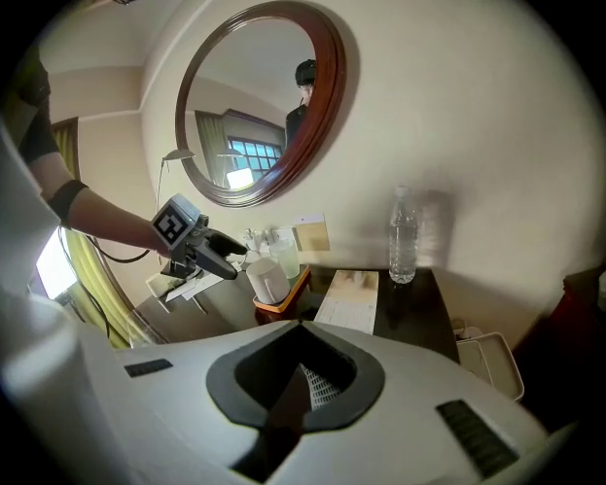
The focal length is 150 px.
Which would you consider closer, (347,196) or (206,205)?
(347,196)

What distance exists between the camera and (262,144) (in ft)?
1.264

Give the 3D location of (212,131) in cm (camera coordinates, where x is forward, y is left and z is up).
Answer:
(45.1, 36.1, 44.5)

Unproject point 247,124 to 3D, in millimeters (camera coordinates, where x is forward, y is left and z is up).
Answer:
(379, 176, 376)

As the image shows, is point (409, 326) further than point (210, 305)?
No

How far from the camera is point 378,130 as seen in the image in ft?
0.859

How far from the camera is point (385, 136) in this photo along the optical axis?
261 mm

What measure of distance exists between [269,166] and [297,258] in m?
0.283

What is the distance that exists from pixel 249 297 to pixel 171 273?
8.95 inches

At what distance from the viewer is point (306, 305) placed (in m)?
0.336

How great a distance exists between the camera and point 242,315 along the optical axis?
0.347m

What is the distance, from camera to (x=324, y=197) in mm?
386

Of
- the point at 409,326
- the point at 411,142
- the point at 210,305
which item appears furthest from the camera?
the point at 210,305

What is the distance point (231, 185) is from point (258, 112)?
27.2 centimetres

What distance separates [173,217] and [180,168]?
2.440ft

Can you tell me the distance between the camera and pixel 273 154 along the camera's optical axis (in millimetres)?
380

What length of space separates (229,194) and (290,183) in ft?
0.860

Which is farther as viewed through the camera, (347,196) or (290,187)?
(290,187)

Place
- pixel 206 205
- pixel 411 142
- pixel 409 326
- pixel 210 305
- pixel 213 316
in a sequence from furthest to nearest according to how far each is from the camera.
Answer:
pixel 206 205, pixel 210 305, pixel 213 316, pixel 411 142, pixel 409 326

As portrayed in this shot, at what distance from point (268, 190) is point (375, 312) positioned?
1.378 ft

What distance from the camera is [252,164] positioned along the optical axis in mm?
427

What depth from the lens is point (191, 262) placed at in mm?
237

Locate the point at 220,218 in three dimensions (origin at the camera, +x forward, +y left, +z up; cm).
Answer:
(62.4, 38.4, 11.4)
